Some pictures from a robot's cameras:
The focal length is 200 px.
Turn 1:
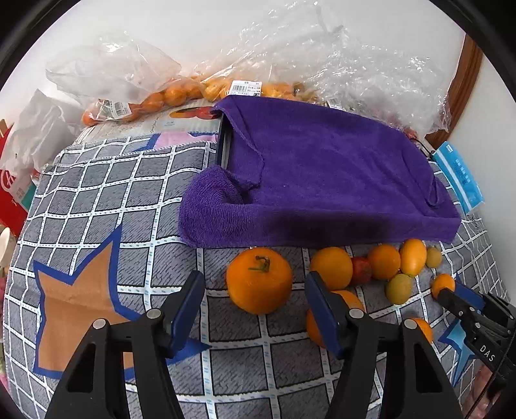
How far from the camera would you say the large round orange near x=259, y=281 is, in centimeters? 10.9 centimeters
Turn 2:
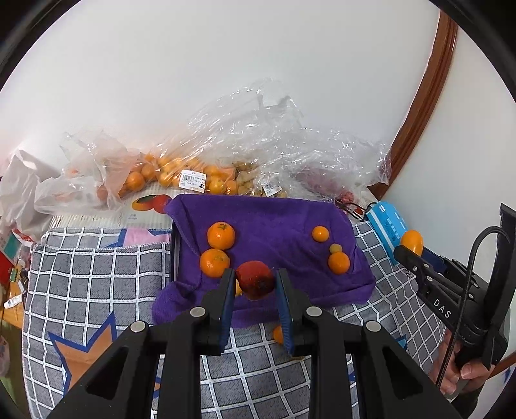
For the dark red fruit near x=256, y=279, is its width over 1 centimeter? yes
